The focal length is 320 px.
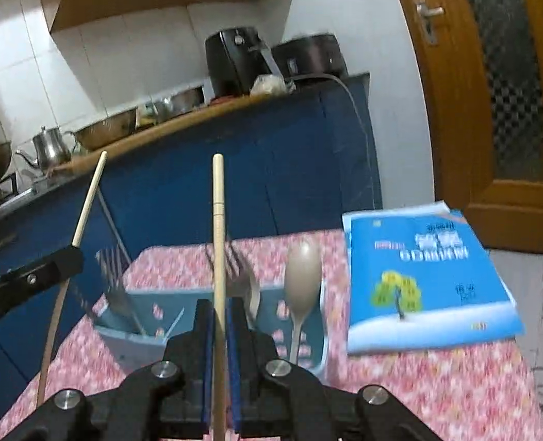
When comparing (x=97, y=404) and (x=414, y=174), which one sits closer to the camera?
(x=97, y=404)

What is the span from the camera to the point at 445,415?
0.197 meters

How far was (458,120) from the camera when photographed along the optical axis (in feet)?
3.454

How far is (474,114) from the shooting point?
1.002 metres

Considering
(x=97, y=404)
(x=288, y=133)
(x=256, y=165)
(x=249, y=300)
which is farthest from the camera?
(x=288, y=133)

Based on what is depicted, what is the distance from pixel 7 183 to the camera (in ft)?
2.087

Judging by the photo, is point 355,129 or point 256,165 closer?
point 256,165

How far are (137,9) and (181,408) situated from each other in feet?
4.586

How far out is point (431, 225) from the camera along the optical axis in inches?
17.75

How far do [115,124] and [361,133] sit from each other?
3.356ft

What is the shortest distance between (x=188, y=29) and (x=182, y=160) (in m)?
0.867

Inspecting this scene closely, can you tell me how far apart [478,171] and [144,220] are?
1.239 metres

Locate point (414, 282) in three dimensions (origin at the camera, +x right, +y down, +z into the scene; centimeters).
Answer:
(17.1, 7.0, 34.2)

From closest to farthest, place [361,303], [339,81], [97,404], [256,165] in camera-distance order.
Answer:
[97,404] → [361,303] → [256,165] → [339,81]

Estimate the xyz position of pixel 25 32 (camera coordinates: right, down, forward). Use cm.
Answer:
(-84.5, -70.8, 73.0)

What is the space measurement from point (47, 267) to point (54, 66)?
1124 millimetres

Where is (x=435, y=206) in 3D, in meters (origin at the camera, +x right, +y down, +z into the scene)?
(0.289, -0.026, 0.500)

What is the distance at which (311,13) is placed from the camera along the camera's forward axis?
51.79 inches

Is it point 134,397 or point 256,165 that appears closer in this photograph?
point 134,397

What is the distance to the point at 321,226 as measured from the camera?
3.960 feet

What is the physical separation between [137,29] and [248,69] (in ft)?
1.679

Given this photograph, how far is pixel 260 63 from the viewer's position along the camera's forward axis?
108.3 cm

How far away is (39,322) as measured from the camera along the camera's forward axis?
530mm
